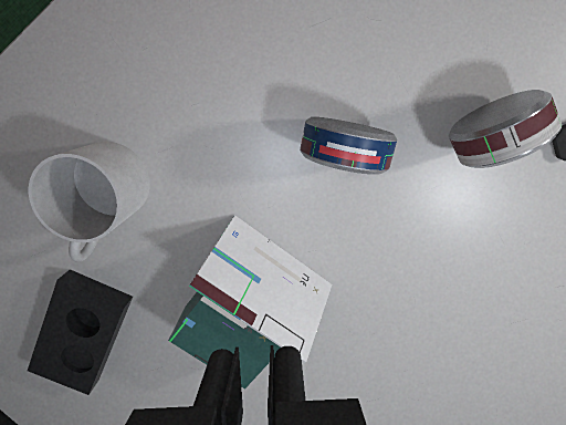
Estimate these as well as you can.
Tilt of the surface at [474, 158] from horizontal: 61 degrees
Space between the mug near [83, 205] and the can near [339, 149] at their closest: 16.7 cm
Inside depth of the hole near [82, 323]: 2.1 cm
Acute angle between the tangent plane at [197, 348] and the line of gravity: 90 degrees
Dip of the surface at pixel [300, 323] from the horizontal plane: 59 degrees
